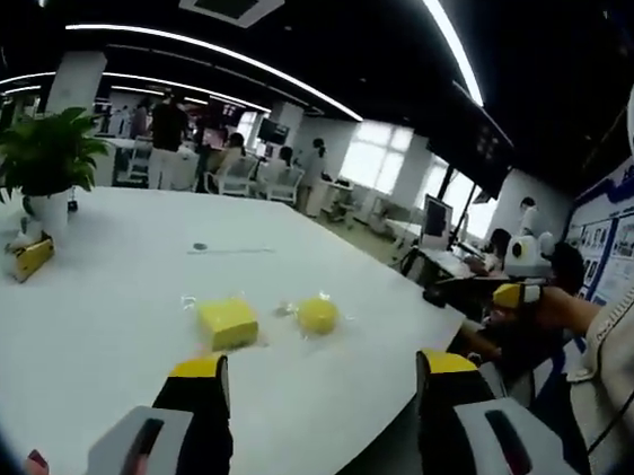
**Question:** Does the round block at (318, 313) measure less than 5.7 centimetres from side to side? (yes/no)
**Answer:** No

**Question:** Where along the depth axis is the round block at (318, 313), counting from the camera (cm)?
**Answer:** 44.9 centimetres

